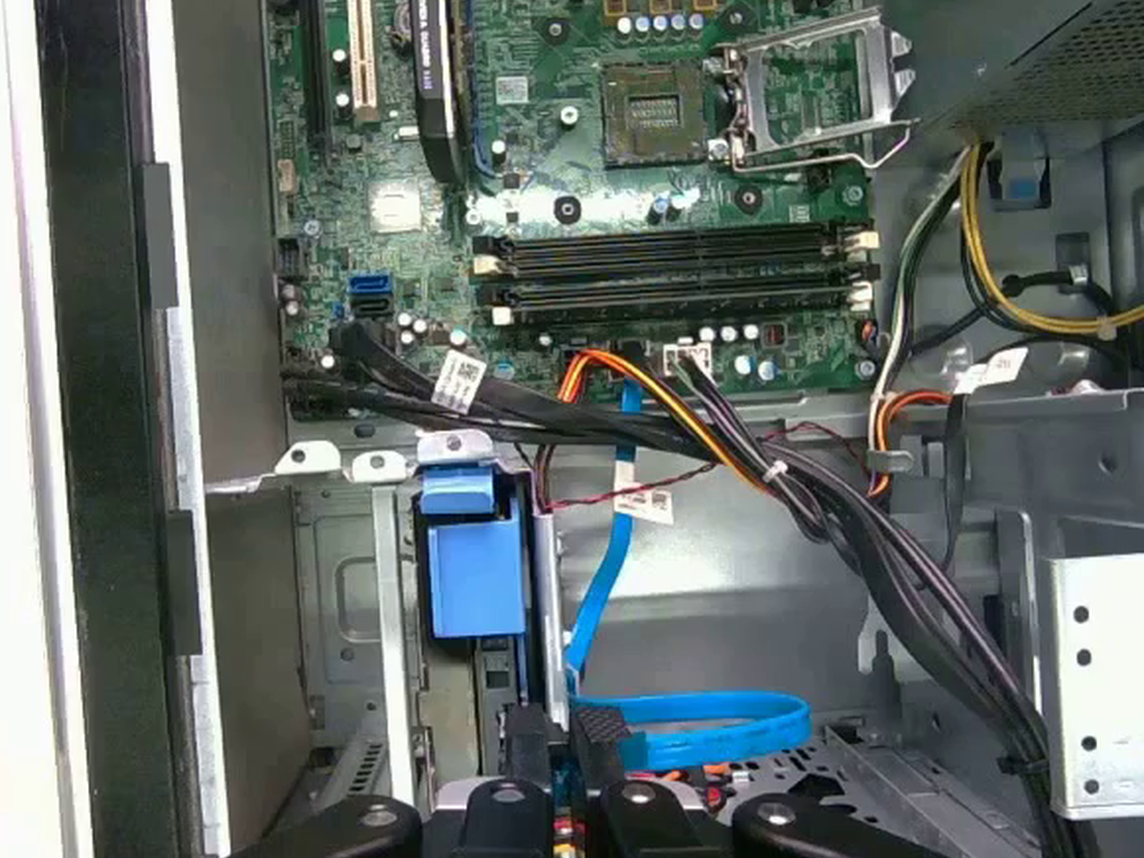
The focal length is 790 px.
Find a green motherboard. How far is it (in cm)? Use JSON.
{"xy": [670, 162], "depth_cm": 31.9}
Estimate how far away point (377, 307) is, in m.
0.312
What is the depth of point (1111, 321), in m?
0.274
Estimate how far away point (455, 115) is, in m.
0.257
